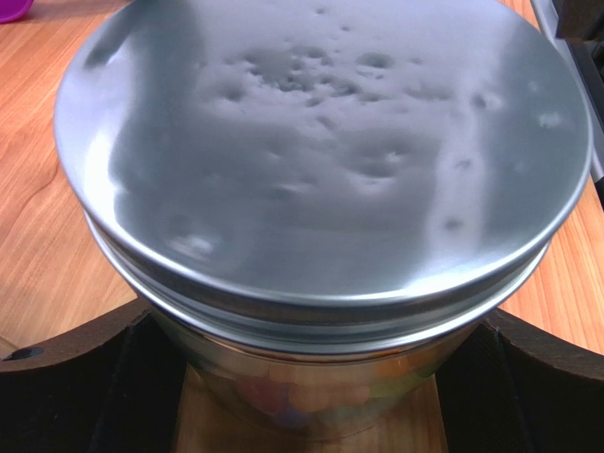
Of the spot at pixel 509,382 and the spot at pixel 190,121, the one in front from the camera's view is the spot at pixel 190,121.
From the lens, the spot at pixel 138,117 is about 6.2 cm away.
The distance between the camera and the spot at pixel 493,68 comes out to 6.7 cm.
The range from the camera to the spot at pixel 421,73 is 6.7 cm.
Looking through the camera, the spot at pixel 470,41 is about 7.1 cm away.
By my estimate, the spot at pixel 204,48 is 7.1 cm from the camera.
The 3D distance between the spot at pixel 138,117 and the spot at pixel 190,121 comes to 0.8 cm.
